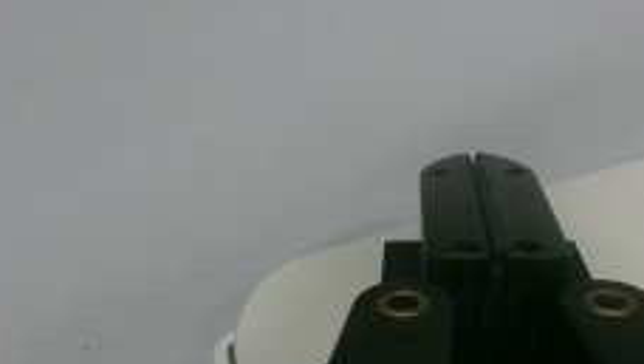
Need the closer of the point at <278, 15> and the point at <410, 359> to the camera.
point at <410, 359>

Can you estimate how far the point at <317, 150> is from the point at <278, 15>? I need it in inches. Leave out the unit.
2.0

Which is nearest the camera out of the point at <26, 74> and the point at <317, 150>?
point at <317, 150>

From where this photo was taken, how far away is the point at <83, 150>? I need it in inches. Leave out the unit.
7.3

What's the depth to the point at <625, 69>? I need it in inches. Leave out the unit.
6.1

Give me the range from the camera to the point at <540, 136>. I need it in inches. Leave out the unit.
6.0

